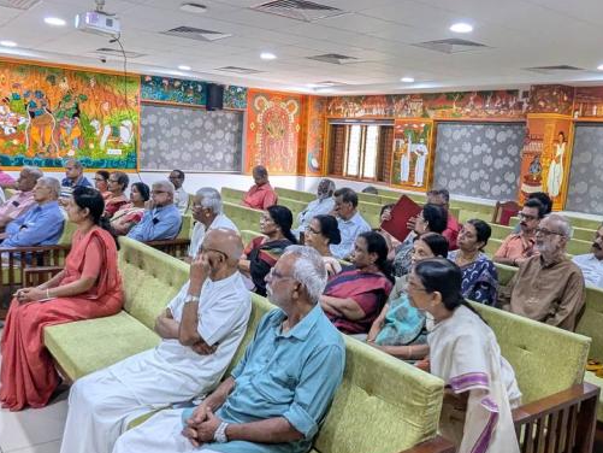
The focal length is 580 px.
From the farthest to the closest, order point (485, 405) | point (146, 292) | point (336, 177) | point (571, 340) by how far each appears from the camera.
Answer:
point (336, 177) → point (146, 292) → point (571, 340) → point (485, 405)

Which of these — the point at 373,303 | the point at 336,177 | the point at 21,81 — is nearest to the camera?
the point at 373,303

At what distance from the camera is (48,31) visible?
6639 mm

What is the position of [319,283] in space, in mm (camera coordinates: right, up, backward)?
(66, -205, -2057)

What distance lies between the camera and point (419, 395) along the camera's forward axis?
5.81 ft

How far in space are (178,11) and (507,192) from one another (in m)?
5.83

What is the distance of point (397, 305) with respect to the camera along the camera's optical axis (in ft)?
9.04

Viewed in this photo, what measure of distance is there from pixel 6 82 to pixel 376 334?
820 cm

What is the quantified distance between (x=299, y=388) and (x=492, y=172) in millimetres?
7843

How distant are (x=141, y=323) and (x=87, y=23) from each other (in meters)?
2.53

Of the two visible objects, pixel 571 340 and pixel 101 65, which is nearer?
pixel 571 340

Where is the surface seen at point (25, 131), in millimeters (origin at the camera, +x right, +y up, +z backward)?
(-4217, 1444, -9196)

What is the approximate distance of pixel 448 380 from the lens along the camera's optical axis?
1.97 m

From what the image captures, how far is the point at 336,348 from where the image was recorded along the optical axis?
1.96 m

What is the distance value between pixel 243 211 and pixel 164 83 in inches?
201

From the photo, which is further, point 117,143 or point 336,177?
point 336,177

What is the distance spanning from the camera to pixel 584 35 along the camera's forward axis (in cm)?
470

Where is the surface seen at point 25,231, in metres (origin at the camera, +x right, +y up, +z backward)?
(-2.09, -0.04, -4.53)

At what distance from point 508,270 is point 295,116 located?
909cm

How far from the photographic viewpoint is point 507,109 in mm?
8645

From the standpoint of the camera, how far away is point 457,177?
31.3ft

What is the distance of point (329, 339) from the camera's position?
1972 mm
